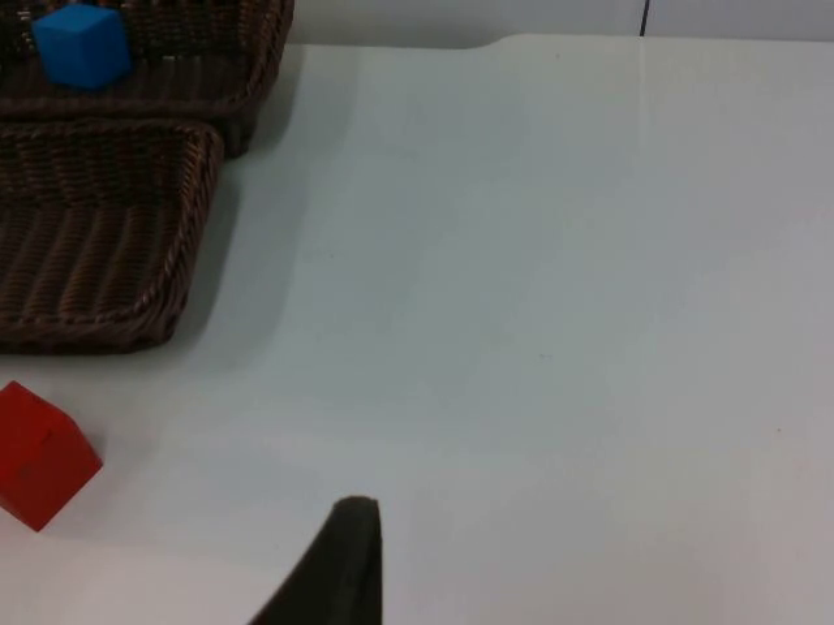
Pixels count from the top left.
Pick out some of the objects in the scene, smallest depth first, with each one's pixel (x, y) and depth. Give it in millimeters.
1. red cube: [46, 458], 416 mm
2. brown wicker basket: [102, 222], 572 mm
3. blue cube: [80, 46], 637 mm
4. brown wicker basket: [215, 63], 693 mm

